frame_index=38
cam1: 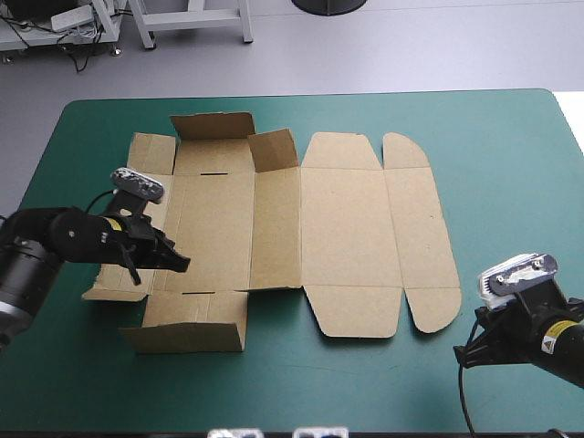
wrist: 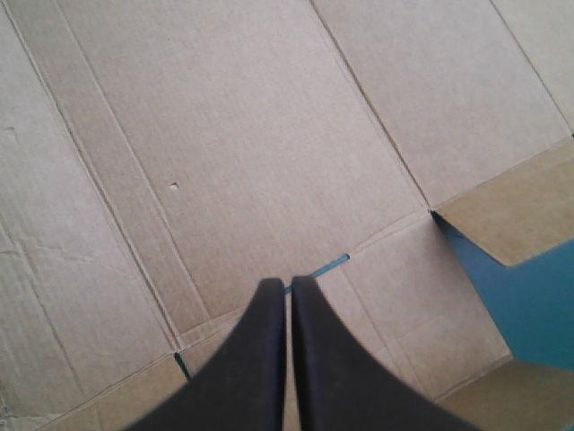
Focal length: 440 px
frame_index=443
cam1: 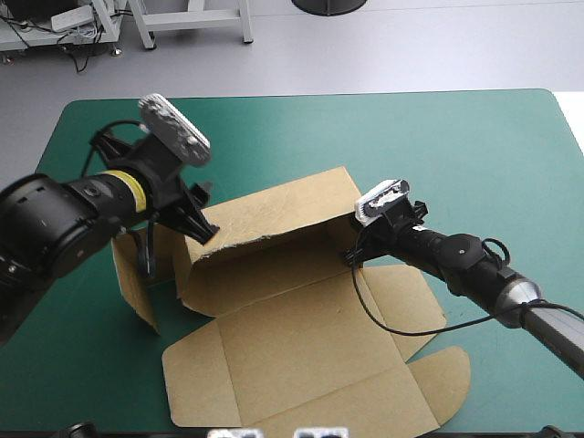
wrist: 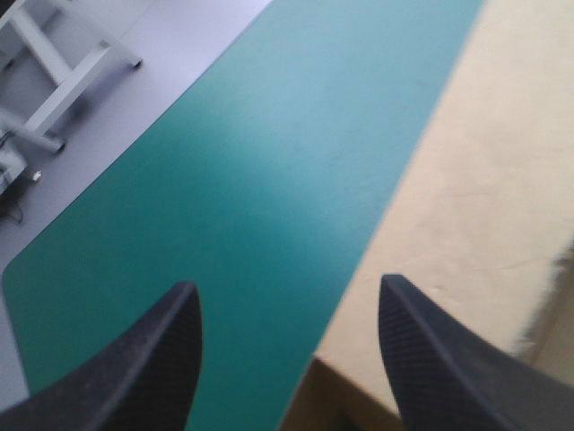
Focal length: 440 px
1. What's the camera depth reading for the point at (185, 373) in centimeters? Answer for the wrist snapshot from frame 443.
10.4
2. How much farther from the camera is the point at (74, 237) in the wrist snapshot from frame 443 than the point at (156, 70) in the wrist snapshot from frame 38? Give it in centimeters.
35.2
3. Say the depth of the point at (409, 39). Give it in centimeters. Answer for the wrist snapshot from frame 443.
50.1
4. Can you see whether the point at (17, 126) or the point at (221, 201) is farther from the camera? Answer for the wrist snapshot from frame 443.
point at (17, 126)
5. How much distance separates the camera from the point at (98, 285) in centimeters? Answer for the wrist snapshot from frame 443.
58.9
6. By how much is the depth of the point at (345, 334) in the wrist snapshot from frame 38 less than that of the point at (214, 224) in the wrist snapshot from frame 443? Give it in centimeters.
45.3
